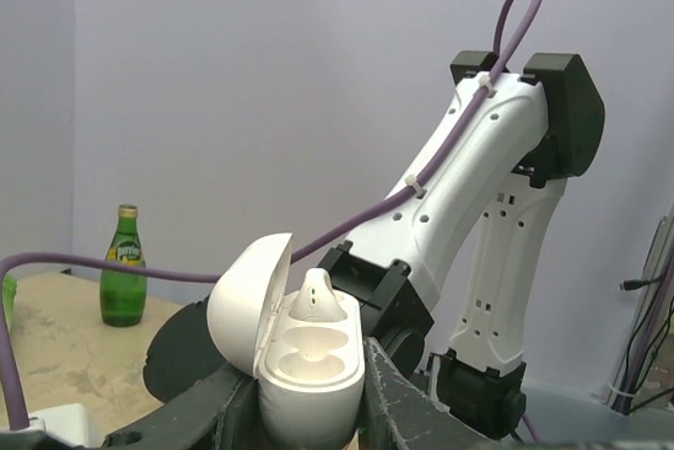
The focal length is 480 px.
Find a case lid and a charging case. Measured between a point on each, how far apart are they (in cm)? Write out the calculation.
Case lid: at (244, 301), depth ≈ 10.1 cm
Charging case: at (297, 342), depth ≈ 11.0 cm
Offset across the image ≈ 1.4 cm
Depth offset = 11.0 - 10.1 = 0.9 cm
Distance = sqrt(offset across the image^2 + depth offset^2) = sqrt(1.4^2 + 0.9^2) = 1.7 cm
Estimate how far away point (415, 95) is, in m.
0.740
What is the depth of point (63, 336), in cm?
68.4
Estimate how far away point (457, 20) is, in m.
0.702
